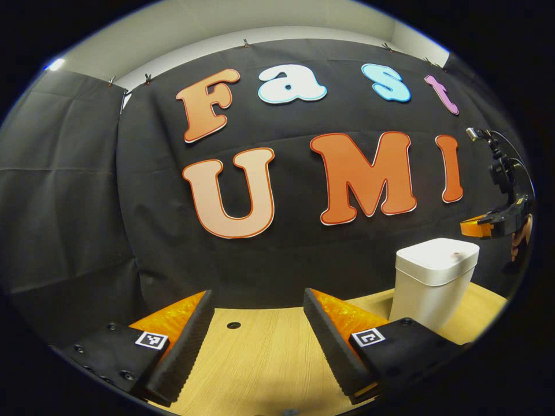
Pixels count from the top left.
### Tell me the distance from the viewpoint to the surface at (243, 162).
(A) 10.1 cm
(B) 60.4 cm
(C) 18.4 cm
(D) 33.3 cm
(B) 60.4 cm

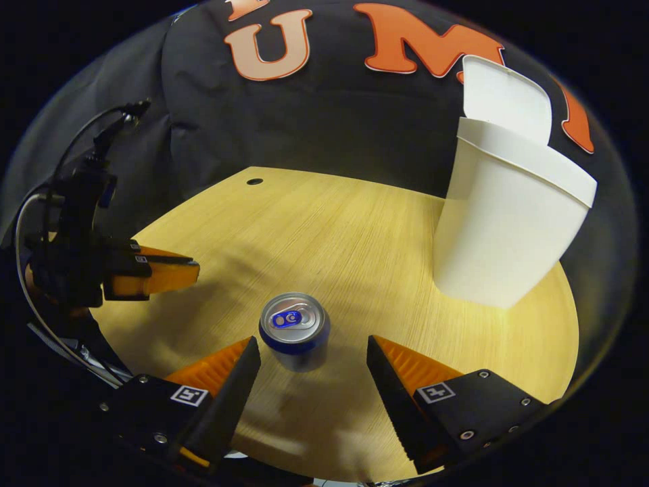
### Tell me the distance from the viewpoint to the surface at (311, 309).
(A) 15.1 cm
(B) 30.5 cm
(A) 15.1 cm

